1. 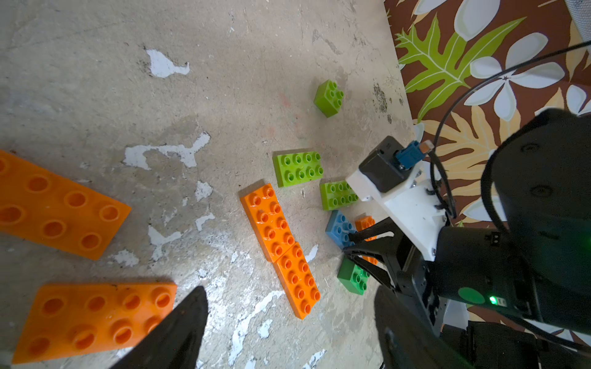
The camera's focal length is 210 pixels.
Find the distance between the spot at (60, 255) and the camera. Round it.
roughly 11 cm

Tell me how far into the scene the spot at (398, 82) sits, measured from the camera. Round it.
roughly 50 cm

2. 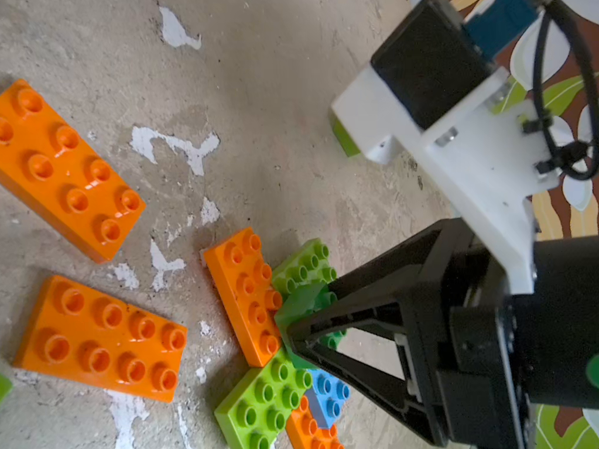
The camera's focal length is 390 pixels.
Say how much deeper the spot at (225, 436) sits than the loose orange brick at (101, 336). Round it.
roughly 4 cm

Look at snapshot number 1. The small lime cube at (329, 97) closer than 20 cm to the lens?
nope

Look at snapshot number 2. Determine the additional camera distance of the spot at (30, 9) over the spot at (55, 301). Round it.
roughly 3 cm

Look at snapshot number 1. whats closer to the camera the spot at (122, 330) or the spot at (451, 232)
the spot at (122, 330)

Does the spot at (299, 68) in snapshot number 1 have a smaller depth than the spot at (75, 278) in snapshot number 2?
nope

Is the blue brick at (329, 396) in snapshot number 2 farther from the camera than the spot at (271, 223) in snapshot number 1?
yep

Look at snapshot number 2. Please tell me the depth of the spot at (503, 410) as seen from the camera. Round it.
roughly 12 cm

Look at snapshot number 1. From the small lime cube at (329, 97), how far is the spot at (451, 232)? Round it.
roughly 19 cm

